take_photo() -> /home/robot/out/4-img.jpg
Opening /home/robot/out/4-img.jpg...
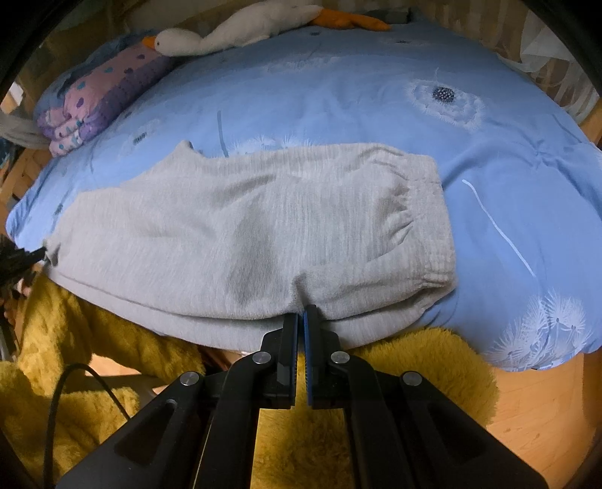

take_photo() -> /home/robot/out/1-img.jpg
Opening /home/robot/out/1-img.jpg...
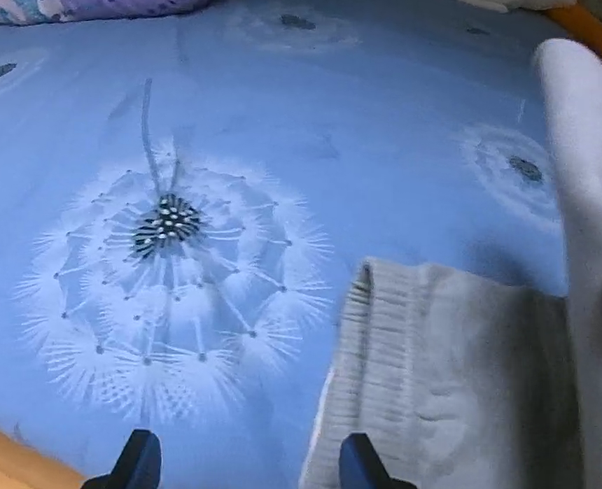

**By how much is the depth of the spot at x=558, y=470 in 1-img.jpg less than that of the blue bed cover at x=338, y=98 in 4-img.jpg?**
5.1 inches

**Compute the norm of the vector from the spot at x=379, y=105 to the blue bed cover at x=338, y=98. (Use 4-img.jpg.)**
2.4 inches

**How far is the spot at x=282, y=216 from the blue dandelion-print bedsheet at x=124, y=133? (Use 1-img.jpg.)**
5.9 inches

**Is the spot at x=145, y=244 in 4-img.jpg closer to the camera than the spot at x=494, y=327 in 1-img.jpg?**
yes

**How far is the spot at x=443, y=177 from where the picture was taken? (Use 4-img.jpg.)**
7.0 inches

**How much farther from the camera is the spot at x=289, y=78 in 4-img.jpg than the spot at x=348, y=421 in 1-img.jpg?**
6.7 inches

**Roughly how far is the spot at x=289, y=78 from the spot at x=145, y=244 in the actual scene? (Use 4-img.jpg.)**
14.8 inches

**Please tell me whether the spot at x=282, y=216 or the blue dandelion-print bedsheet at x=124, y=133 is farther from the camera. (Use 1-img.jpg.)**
the blue dandelion-print bedsheet at x=124, y=133

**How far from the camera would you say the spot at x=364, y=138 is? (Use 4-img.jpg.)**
8.9 inches

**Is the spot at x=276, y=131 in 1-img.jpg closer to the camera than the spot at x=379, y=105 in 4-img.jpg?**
no

